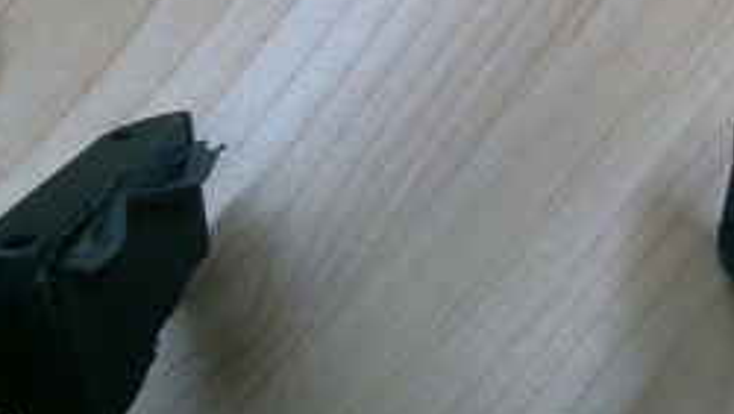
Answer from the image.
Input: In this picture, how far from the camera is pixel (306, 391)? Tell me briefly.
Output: The z-distance from the camera to pixel (306, 391) is 9.4 centimetres.
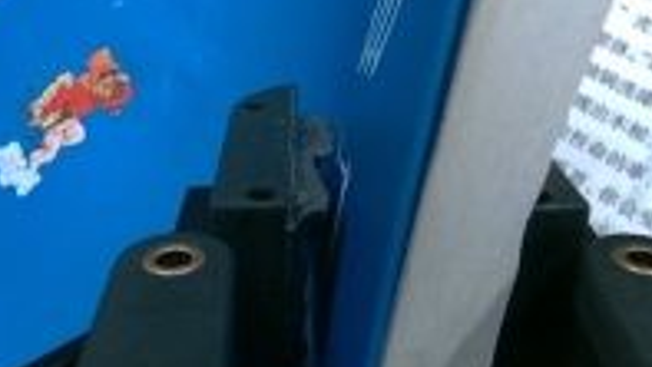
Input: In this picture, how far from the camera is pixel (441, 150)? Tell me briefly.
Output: The z-distance from the camera to pixel (441, 150) is 6.3 centimetres.
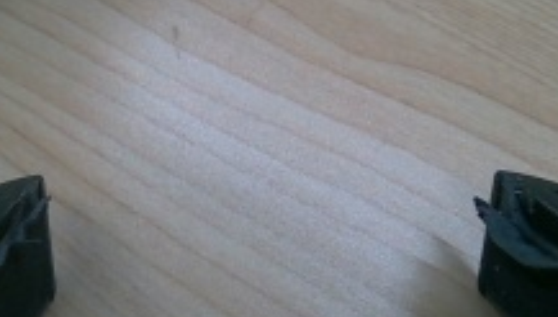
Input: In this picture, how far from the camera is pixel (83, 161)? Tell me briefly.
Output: The z-distance from the camera to pixel (83, 161) is 11.2 centimetres.
